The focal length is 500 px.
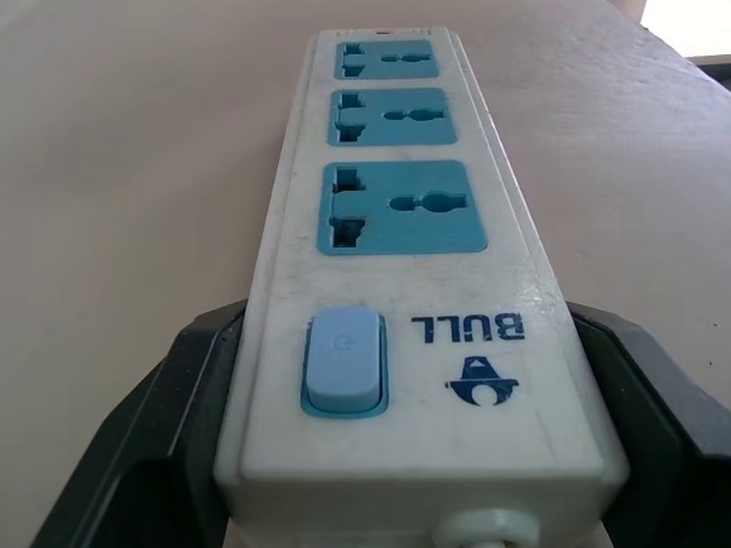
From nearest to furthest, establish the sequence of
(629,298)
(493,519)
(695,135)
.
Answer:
(493,519) < (629,298) < (695,135)

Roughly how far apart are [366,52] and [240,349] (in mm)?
124

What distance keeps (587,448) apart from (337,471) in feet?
0.11

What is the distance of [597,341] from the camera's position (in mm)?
79

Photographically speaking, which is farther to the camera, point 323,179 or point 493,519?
point 323,179

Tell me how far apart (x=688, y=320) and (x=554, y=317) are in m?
0.06

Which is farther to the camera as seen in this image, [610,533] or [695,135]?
[695,135]

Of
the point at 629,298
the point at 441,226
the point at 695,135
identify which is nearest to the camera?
the point at 441,226

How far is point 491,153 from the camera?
0.390 ft

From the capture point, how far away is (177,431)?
0.06 m

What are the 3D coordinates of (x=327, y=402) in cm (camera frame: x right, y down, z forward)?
(-0.5, 1.8, 6.9)

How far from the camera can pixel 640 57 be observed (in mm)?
236

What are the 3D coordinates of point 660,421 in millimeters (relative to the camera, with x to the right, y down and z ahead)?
(37, 19, 63)

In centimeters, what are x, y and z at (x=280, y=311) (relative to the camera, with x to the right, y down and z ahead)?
(-1.4, 0.6, 8.3)

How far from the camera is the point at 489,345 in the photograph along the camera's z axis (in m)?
0.08

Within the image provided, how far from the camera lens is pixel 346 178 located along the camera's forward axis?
0.374 ft

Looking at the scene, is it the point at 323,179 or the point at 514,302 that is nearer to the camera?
the point at 514,302

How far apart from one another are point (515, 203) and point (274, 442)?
6.9cm

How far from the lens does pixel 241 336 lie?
0.08m

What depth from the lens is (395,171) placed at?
0.11 m

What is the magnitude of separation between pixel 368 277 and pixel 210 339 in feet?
0.09

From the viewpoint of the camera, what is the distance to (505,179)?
0.11 m
